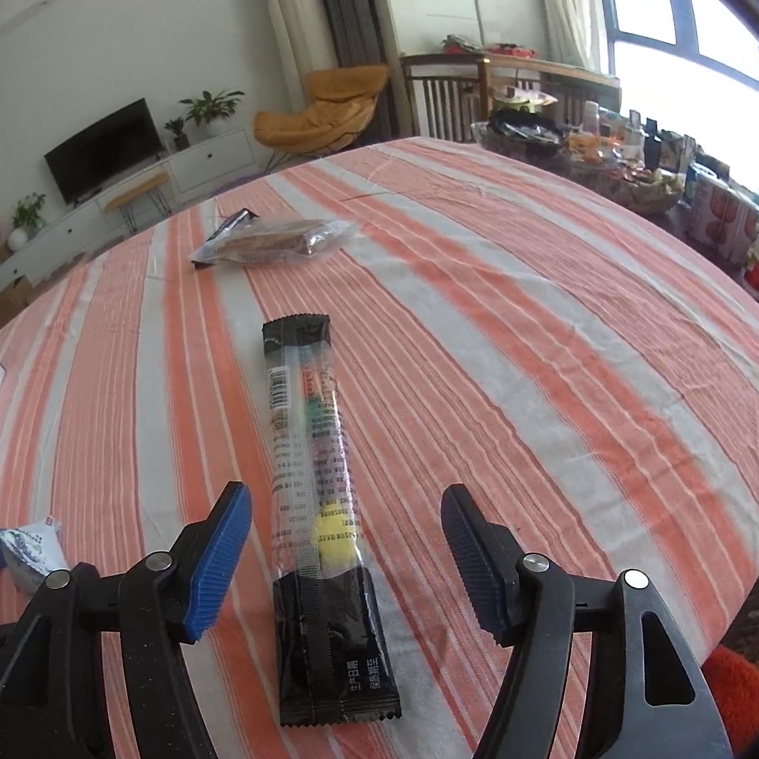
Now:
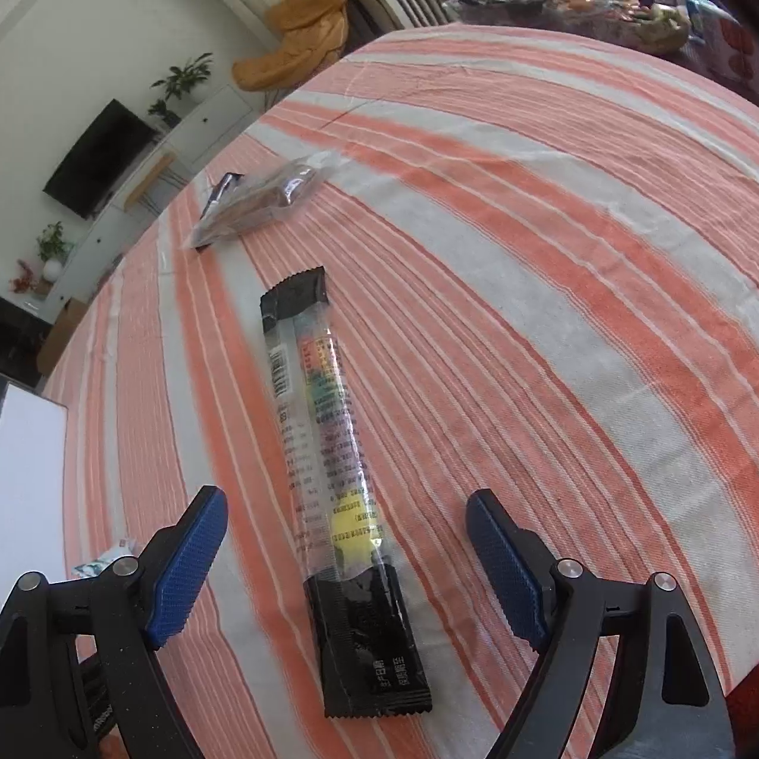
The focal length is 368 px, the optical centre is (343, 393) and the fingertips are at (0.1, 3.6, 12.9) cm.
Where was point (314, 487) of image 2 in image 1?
[303, 490]
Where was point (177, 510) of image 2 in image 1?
[125, 499]
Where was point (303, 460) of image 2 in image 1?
[294, 465]
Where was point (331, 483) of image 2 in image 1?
[320, 490]
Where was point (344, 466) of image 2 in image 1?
[335, 477]
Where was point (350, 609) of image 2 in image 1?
[328, 607]
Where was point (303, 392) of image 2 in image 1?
[300, 410]
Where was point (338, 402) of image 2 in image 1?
[335, 425]
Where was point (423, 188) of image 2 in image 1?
[428, 278]
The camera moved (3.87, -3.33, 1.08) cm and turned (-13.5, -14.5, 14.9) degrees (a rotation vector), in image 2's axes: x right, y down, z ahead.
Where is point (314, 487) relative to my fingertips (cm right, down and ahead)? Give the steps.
Match in image 1: (303, 490)
Lens distortion: small
Corrected for the turn = (303, 490) rotated by (13.5, 14.5, -14.9) degrees = (411, 397)
Shift in x = 411 − 314 = 97 px
Pixels from centre = 411 − 343 = 68 px
Depth = (focal length × move right − pixels from centre × move ahead) / shift = (368 × 3.87 − 68 × 1.08) / 97 = (1424.16 − 73.44) / 97 = 1350.72 / 97 = 13.9 cm
Right of the camera = (x − centre x) × depth / focal length = (314 − 343) × 13.9 / 368 = -1.1 cm
Down from the camera = (y − centre y) × depth / focal length = (487 − 393) × 13.9 / 368 = 3.6 cm
Offset = (right, down, depth) − fingertips = (-1.1, 3.6, 13.9) − (0.1, 3.6, 12.9) = (-1.2, 0.0, 1.0) cm
Would the fingertips close on that exact spot? maybe
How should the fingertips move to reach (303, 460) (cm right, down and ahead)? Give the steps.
Match in image 1: (294, 465)
Lens distortion: small
Corrected for the turn = (294, 465) rotated by (13.5, 14.5, -14.9) degrees = (396, 376)
Shift in x = 396 − 303 = 93 px
Pixels from centre = 396 − 343 = 53 px
Depth = (focal length × move right − pixels from centre × move ahead) / shift = (368 × 3.87 − 53 × 1.08) / 93 = (1424.16 − 57.24) / 93 = 1366.92 / 93 = 14.7 cm
Right of the camera = (x − centre x) × depth / focal length = (303 − 343) × 14.7 / 368 = -1.6 cm
Down from the camera = (y − centre y) × depth / focal length = (460 − 393) × 14.7 / 368 = 2.7 cm
Offset = (right, down, depth) − fingertips = (-1.6, 2.7, 14.7) − (0.1, 3.6, 12.9) = (-1.7, -0.9, 1.8) cm
Would the fingertips close on that exact spot? no
